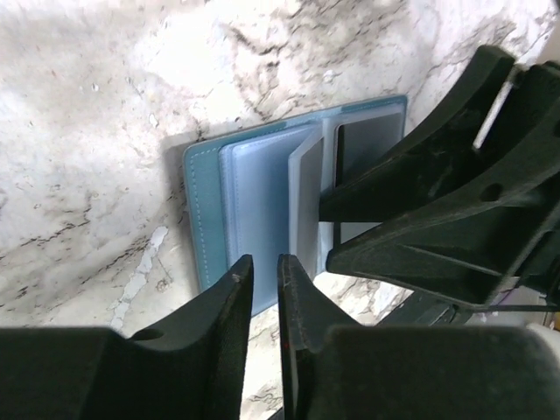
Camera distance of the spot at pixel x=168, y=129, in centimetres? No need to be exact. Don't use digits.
Sixteen centimetres
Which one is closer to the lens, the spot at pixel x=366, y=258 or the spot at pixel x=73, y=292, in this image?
The spot at pixel x=73, y=292
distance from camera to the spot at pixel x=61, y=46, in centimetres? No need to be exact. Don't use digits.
Twelve centimetres
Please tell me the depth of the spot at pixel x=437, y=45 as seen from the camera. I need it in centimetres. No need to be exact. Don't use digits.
Twenty-six centimetres
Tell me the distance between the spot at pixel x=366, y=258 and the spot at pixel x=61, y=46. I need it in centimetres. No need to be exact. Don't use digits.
Fifteen centimetres
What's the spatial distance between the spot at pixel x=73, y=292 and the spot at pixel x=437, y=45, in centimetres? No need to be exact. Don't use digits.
Twenty-six centimetres
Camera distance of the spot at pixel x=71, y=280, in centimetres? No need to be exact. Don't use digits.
Fifteen centimetres
